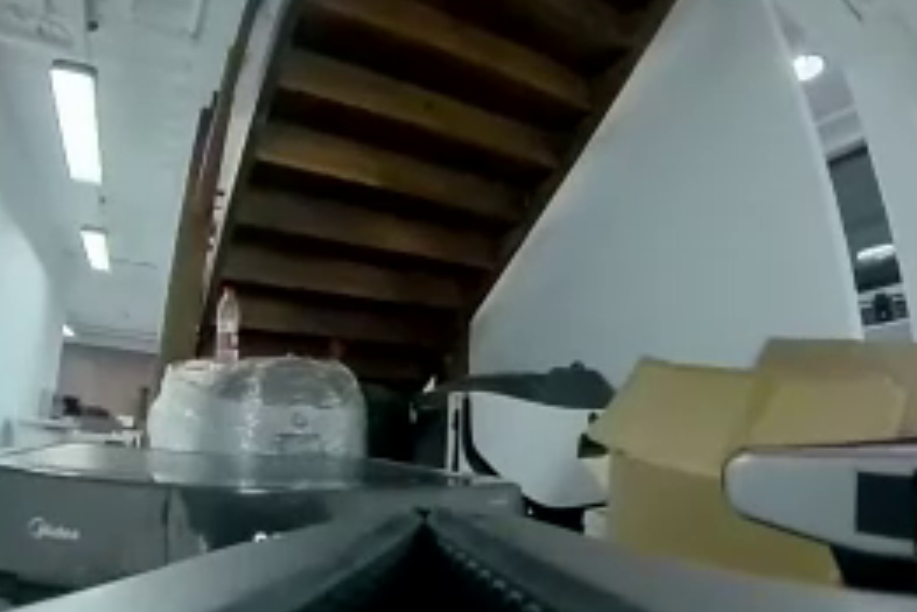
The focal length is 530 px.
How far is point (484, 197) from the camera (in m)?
2.128
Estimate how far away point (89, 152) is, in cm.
255.4
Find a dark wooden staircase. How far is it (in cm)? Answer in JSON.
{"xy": [481, 64], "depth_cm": 169.4}
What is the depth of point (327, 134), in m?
1.833
